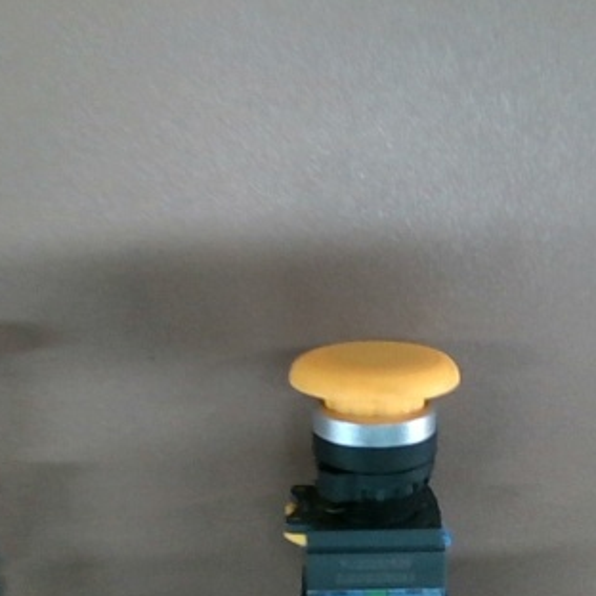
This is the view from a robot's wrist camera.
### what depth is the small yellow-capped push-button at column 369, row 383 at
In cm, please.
The camera is 16.4 centimeters from the small yellow-capped push-button at column 369, row 383.

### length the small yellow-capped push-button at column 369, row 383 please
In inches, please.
About 1.5 inches.

